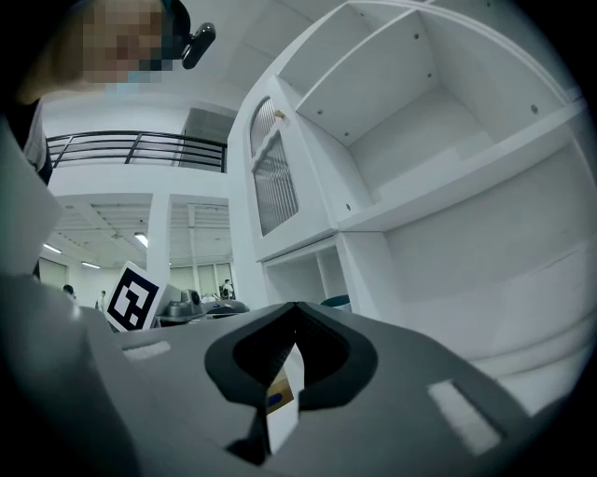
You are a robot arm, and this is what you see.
The point at (296, 180) has a depth from the camera of 26 centimetres.
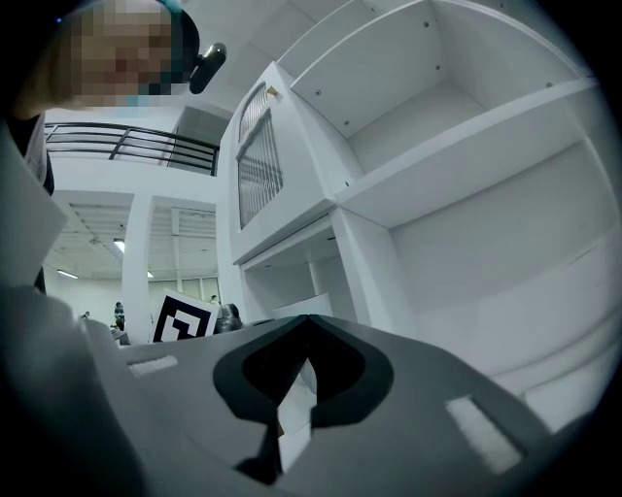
The point at (197, 281) has a depth from the camera of 465 centimetres.
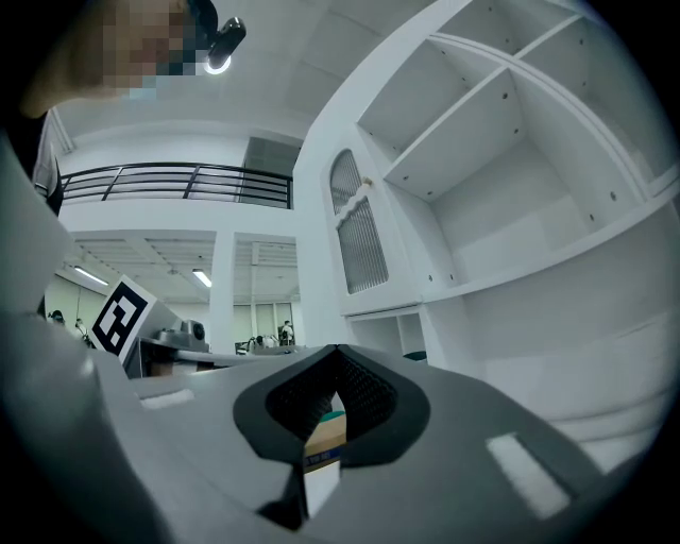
The point at (256, 185) has a depth from the camera of 221 centimetres.
